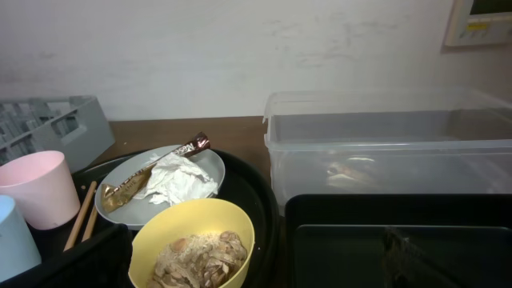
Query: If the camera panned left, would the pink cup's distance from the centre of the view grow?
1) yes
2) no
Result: 2)
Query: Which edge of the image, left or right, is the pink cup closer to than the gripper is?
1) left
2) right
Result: 1)
